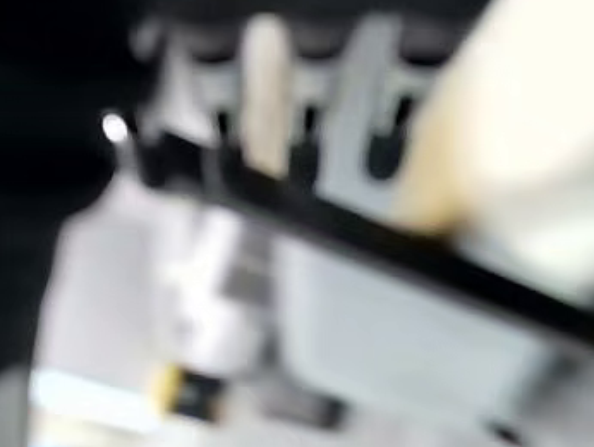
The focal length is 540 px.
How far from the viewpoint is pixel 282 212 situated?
21.8 centimetres

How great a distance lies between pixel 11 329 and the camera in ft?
0.666

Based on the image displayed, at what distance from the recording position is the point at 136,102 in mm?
172

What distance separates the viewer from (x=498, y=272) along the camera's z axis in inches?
10.39

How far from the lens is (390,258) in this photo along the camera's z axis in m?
0.238

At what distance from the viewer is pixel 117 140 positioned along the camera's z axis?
0.182 meters

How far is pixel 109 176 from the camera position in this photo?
18.3 cm

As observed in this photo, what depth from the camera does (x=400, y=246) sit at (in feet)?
0.801
